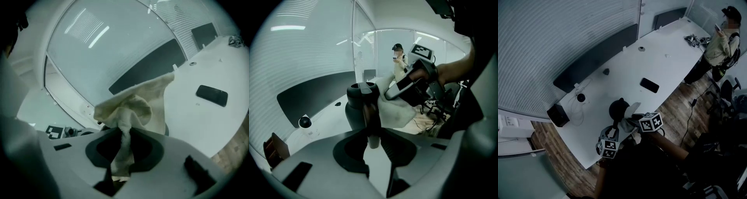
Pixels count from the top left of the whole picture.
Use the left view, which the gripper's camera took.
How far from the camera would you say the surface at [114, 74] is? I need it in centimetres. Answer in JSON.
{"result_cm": 54.4}
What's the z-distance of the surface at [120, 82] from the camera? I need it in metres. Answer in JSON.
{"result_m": 0.544}
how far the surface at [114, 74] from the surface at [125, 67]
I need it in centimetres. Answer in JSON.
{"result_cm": 11.9}
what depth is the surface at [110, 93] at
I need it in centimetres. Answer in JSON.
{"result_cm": 65.3}
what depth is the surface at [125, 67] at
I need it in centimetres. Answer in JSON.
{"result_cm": 50.7}
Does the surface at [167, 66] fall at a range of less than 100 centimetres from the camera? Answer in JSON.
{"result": true}
